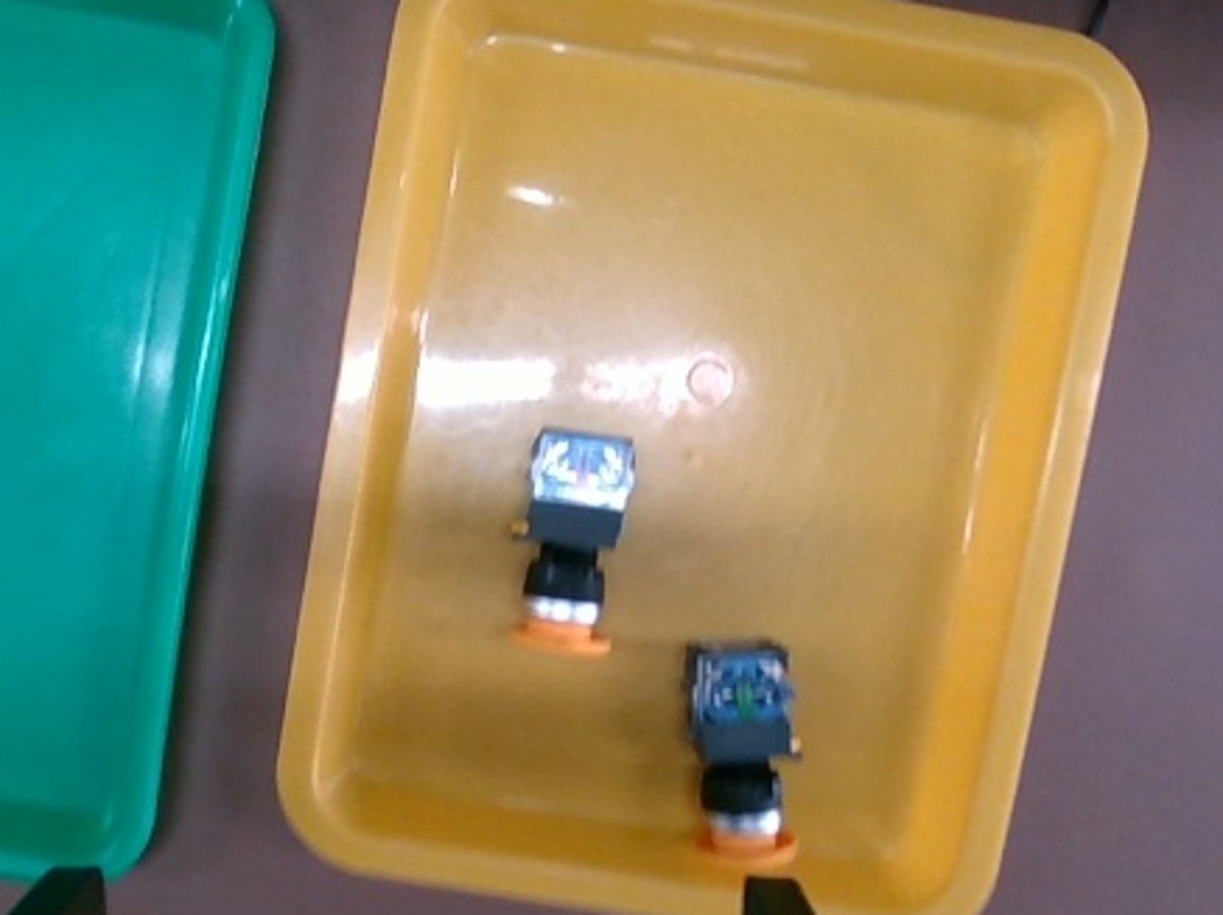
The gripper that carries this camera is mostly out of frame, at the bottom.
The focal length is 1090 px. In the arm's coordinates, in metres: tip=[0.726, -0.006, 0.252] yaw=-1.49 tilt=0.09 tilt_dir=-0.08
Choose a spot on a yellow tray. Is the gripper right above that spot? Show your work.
Yellow tray: at (787, 236)
Where the gripper would land: (462, 647)
Error right in the picture ≈ 0.124 m
Error up in the picture ≈ 0.153 m
Picture right, in the arm's axes = (cos(yaw), sin(yaw)) = (cos(-1.49), sin(-1.49)) = (0.081, -0.997)
Picture up, in the arm's axes = (-sin(yaw), cos(yaw)) = (0.997, 0.081)
Move = error right × picture right + error up × picture up = 0.124 × (0.081, -0.997) + 0.153 × (0.997, 0.081) = (0.163, -0.111) m
New position = tip + move = (0.726, -0.006) + (0.163, -0.111) = (0.889, -0.117) m
Length of the move = √(0.163² + (-0.111)²) = 0.197 m
Lined up (within 0.02 m)? 0.197 ≥ 0.02, so no
